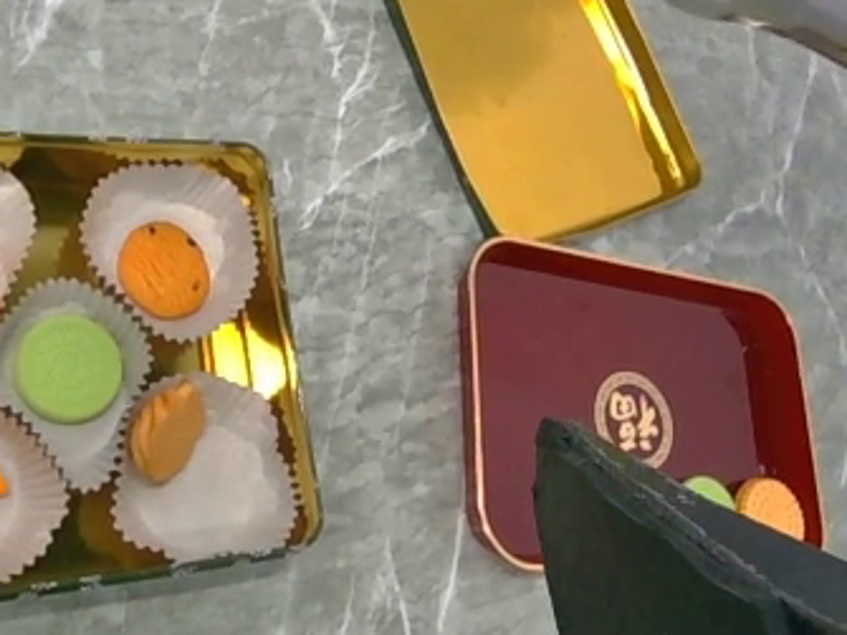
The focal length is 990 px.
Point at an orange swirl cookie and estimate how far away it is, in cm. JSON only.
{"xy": [165, 271], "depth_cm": 42.8}
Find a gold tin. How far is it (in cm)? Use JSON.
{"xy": [529, 56], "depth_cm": 58.1}
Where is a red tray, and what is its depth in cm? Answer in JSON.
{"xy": [681, 368], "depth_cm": 56.4}
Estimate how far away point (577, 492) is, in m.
0.127
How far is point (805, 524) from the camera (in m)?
0.557
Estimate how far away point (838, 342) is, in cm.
63.9
